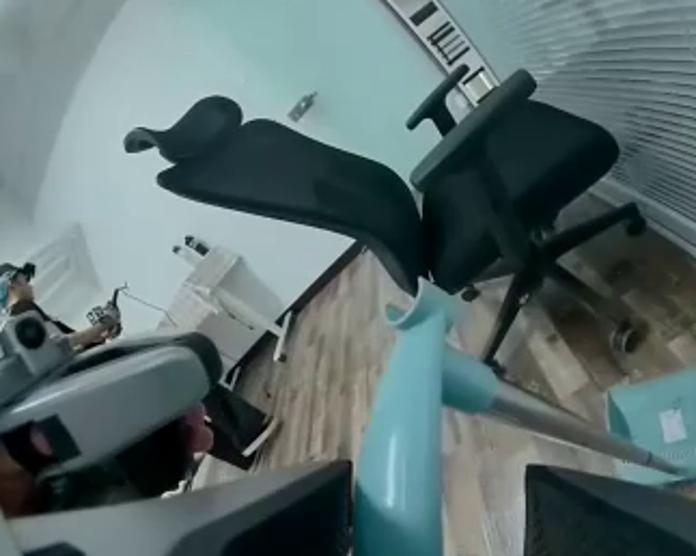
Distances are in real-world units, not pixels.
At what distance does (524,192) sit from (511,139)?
26.0 cm

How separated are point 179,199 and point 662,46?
2.707 meters

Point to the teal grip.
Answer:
[393,505]

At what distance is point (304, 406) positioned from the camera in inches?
66.92

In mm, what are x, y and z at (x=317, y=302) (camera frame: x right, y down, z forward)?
(-239, 192, 2606)

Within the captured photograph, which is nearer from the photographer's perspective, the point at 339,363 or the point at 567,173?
the point at 567,173

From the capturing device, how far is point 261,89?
198.4 cm

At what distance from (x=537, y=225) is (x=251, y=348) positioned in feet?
8.835

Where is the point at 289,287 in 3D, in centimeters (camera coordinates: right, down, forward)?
(-47.5, 7.6, 272.7)

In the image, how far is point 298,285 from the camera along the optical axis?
8.895ft

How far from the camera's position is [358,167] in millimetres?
904

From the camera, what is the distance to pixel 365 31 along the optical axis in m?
1.749

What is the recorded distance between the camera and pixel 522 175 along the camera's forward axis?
549mm

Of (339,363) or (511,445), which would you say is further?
(339,363)

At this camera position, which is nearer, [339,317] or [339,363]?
[339,363]

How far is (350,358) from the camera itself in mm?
1631

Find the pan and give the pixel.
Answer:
(675, 423)

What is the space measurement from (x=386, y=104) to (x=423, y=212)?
1.328 meters

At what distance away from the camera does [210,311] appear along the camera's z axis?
2169 millimetres

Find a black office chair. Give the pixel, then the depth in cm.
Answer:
(483,190), 50.1 cm
